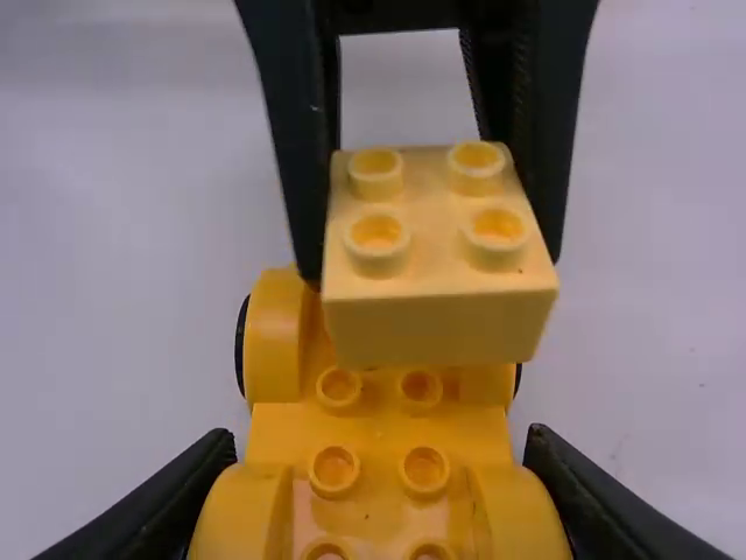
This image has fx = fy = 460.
- claw tip to the pale yellow block distance: 5.0 cm
